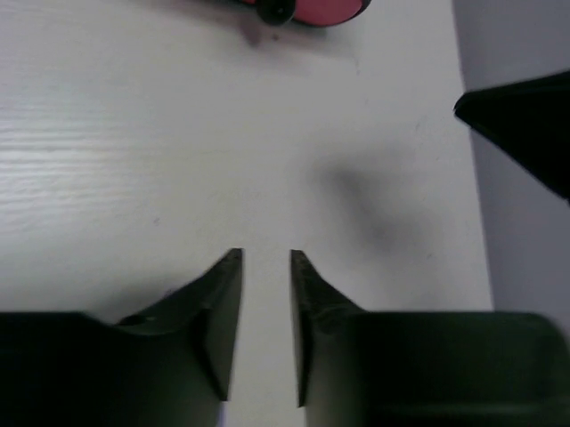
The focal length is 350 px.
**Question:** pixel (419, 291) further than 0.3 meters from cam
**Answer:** Yes

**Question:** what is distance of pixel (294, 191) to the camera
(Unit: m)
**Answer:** Approx. 0.303 meters

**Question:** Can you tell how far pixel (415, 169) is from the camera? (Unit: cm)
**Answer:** Approx. 44.1 centimeters

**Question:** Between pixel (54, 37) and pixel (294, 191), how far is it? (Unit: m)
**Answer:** Approx. 0.193 meters

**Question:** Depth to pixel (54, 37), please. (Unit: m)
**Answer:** Approx. 0.193 meters

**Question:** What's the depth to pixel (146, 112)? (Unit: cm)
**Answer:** Approx. 22.4 centimeters

